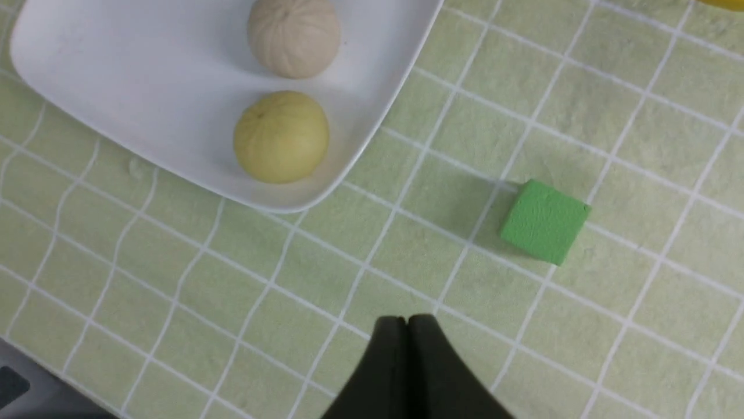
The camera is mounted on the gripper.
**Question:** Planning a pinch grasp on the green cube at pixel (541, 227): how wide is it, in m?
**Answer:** 0.035m

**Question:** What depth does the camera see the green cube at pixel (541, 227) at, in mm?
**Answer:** 272mm

